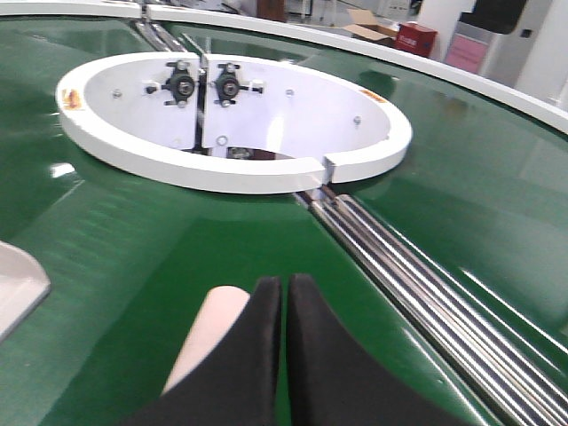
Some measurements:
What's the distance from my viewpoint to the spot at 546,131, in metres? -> 1.123 m
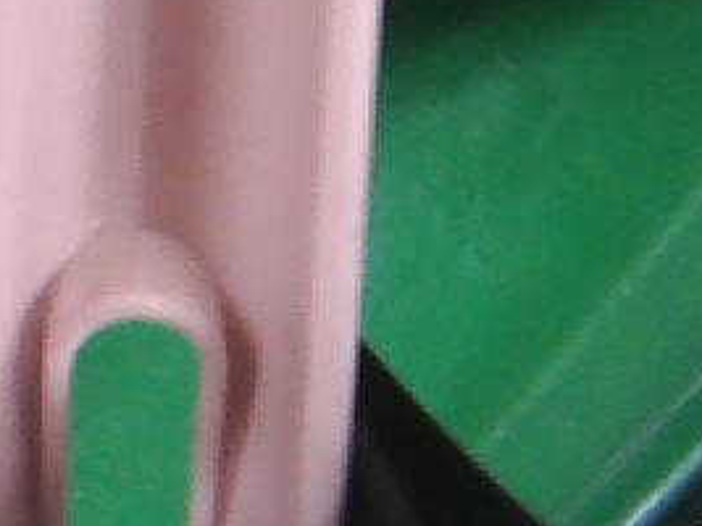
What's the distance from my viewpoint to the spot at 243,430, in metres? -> 0.107 m
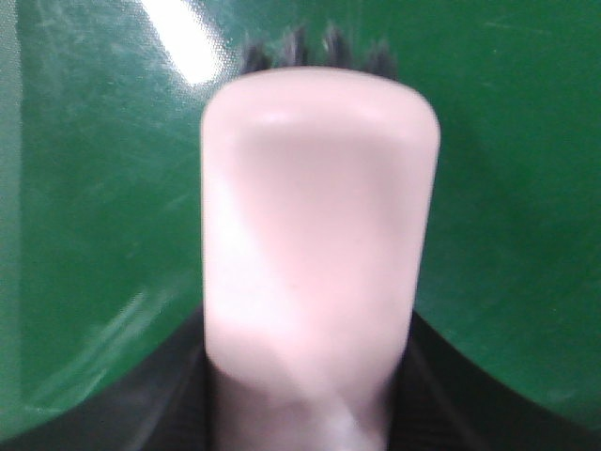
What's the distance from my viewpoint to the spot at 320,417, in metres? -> 0.096 m
